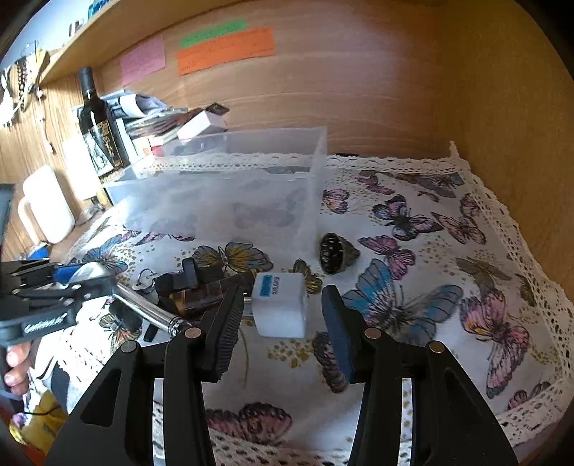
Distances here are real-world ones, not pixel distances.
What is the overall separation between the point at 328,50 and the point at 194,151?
293 millimetres

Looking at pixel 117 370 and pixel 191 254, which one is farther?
pixel 191 254

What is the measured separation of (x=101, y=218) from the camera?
297 millimetres

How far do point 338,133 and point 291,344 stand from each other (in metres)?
0.37

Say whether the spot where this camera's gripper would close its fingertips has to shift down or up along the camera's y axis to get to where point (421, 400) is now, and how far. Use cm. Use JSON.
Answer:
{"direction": "down", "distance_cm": 1.6}

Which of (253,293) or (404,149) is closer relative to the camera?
(253,293)

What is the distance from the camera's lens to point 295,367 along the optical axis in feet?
0.38

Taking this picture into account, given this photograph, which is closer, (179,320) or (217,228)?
(179,320)

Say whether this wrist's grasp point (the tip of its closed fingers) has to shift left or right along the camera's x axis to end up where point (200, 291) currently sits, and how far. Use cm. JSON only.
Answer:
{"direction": "left", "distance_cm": 6.2}

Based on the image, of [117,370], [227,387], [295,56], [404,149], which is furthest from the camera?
[404,149]

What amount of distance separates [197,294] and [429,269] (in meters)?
0.19

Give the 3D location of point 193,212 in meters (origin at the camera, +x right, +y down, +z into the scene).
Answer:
(-0.083, -0.024, 0.196)

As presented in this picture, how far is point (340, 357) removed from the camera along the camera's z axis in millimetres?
74

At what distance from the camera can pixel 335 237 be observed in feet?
0.54

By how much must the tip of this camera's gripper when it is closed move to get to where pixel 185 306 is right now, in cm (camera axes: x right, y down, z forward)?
(-7.2, 1.4, 1.8)

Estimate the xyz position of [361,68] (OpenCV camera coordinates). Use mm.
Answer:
(136, -291, 279)

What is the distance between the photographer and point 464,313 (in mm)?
106

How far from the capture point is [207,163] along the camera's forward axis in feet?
1.15

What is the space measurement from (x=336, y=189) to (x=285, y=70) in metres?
0.24

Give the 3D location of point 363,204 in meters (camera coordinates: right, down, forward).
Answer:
(0.094, -0.039, 0.241)

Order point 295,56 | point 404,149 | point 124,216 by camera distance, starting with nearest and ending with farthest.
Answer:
1. point 124,216
2. point 295,56
3. point 404,149

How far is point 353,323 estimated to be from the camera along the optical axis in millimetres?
83

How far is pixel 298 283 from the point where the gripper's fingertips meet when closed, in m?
0.02

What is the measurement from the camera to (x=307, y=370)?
0.374 feet

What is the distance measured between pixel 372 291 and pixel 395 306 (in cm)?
2.1

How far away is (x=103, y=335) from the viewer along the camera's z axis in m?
0.13

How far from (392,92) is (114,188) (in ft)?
1.46
